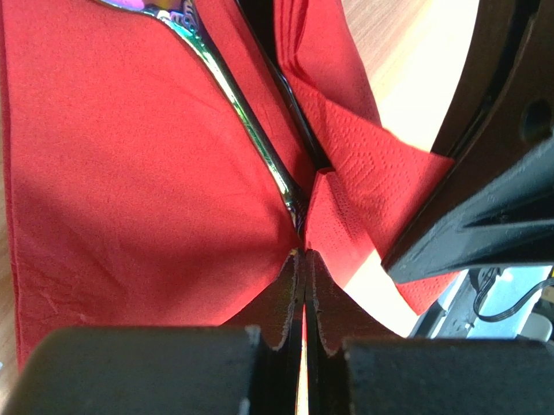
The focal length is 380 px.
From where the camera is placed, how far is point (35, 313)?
3.81 inches

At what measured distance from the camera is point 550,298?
364.1cm

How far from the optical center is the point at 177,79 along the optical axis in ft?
0.330

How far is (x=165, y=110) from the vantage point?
0.102 meters

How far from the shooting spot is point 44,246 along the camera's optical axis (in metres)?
0.093

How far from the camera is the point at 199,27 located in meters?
0.100

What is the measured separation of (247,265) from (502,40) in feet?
0.339

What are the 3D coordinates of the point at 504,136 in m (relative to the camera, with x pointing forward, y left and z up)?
(0.080, -0.051, 0.016)

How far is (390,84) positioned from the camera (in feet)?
0.560

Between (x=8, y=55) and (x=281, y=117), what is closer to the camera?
(x=8, y=55)

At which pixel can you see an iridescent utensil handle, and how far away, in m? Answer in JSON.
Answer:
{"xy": [237, 96], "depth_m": 0.114}

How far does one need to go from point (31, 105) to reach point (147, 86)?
25mm

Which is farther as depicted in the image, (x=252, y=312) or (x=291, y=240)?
(x=291, y=240)

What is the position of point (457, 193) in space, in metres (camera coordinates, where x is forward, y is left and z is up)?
(0.097, -0.048, 0.004)

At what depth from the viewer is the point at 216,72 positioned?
0.107 metres

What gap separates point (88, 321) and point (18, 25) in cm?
7.2

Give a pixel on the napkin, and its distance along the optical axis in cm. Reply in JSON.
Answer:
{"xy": [131, 172], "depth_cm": 10.1}

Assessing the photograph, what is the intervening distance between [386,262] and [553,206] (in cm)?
5.3

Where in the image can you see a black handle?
(284,87)

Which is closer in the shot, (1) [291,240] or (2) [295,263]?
(2) [295,263]
